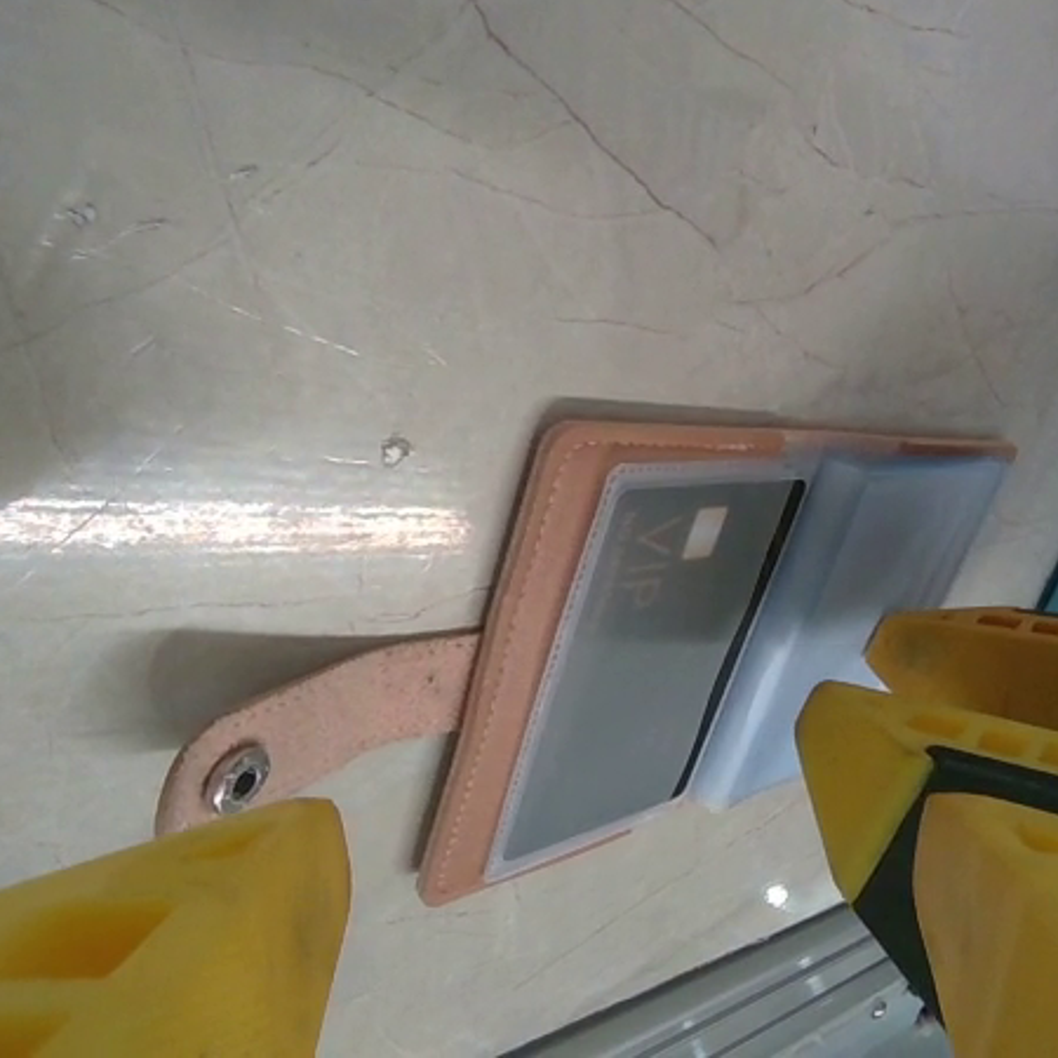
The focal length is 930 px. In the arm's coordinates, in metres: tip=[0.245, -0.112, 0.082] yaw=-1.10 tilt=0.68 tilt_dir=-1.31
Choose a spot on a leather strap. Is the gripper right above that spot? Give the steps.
Leather strap: pixel (403, 692)
Spot straight below the gripper: (346, 538)
Gap right in the picture ≈ 0.003 m
Gap up in the picture ≈ -0.035 m
Picture right, in the arm's axes = (cos(yaw), sin(yaw)) = (cos(-1.10), sin(-1.10)) = (0.454, -0.891)
Picture up, in the arm's axes = (-sin(yaw), cos(yaw)) = (0.891, 0.454)
Move = gap right × picture right + gap up × picture up = 0.003 × (0.454, -0.891) + (-0.035) × (0.891, 0.454) = (-0.030, -0.019) m
Target = tip + move = (0.245, -0.112) + (-0.030, -0.019) = (0.215, -0.131) m
Distance to move = √((-0.030)² + (-0.019)²) = 0.036 m
Lined up (within 0.02 m)? 0.036 ≥ 0.02, so no
